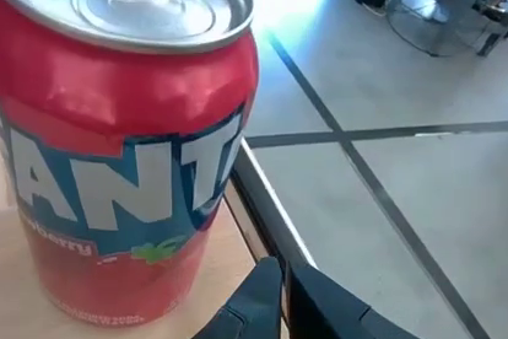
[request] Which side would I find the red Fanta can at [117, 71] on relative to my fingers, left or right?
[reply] left
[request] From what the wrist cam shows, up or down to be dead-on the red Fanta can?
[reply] up
